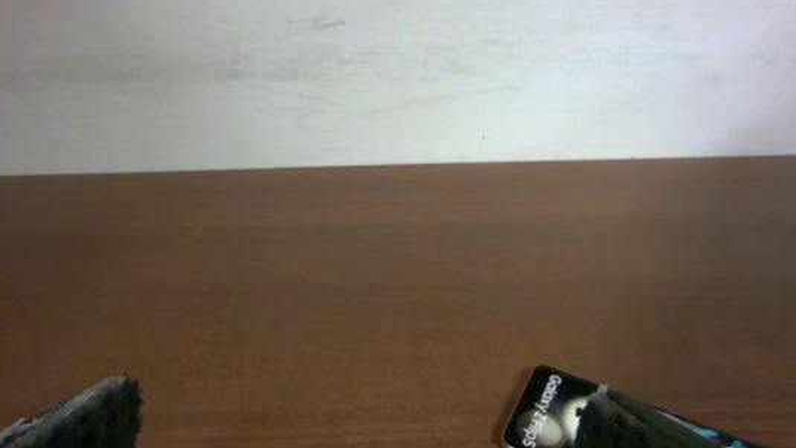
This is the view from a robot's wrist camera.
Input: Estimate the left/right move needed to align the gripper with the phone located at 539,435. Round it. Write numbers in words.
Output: right ten centimetres
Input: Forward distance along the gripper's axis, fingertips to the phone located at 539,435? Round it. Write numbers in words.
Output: twelve centimetres
